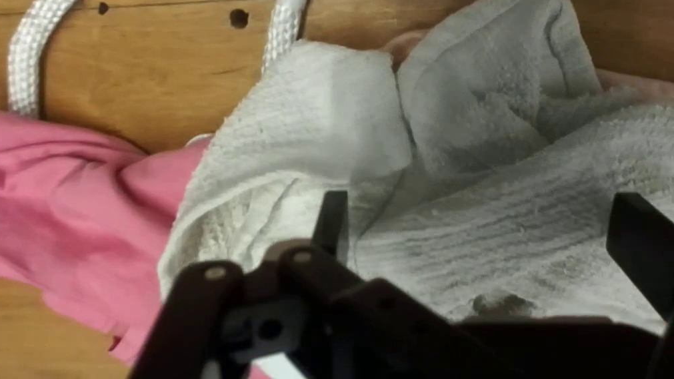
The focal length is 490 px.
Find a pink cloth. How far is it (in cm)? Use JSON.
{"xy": [70, 199], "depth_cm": 22.2}
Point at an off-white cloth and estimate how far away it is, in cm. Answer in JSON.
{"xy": [482, 156], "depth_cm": 17.5}
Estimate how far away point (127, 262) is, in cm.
22.8
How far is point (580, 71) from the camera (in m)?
0.196
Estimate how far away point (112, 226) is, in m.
0.219
